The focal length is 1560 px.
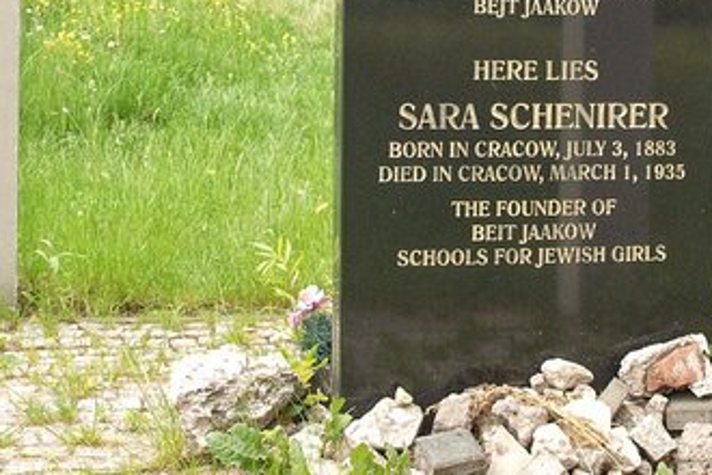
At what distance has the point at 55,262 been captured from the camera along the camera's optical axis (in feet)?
21.6

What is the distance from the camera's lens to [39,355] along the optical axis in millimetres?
5947

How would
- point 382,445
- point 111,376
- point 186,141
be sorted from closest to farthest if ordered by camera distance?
1. point 382,445
2. point 111,376
3. point 186,141

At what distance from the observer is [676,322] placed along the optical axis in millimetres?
4974

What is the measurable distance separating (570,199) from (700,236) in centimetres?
46

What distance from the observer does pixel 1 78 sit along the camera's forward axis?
6356 millimetres

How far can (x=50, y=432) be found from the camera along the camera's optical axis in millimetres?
4963

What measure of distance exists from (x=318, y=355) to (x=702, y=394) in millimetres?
1222

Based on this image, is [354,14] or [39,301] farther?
[39,301]

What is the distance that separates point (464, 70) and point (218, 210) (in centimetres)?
305

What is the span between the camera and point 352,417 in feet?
15.7

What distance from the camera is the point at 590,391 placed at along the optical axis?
187 inches

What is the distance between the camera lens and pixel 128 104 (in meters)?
10.0

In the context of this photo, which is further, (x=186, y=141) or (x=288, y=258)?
(x=186, y=141)

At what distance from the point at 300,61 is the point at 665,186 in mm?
7970

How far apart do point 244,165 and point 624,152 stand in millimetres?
3957

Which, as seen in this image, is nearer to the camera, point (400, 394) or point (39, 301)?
point (400, 394)

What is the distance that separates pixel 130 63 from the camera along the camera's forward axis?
34.2ft

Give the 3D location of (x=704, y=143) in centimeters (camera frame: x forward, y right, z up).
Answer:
(491, 111, 30)

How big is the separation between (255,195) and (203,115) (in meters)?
2.30

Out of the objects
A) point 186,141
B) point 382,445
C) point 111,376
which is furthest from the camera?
point 186,141

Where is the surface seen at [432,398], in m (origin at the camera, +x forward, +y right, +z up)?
(4.84, 0.24, -0.49)

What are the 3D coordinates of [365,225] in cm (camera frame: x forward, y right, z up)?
(472, 3, 4)
